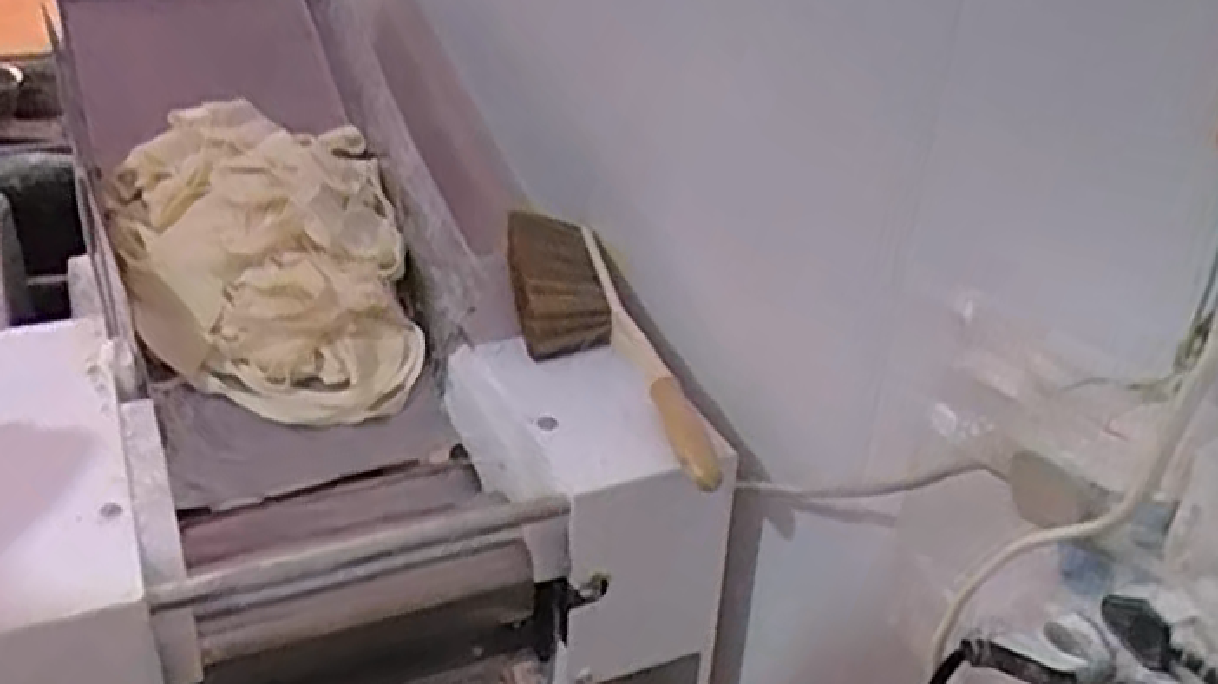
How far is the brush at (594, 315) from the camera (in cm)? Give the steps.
Opposite edges: (540, 213), (704, 491)
Real span parallel to the image plane ~ 24.3 cm
Span in the image = sqrt((704 - 540)**2 + (491 - 213)**2) = 323 px
Focal length ~ 1120 px
Depth = focal length * real span / span in the image = 1120 * 24.3 / 323 = 84.3 cm
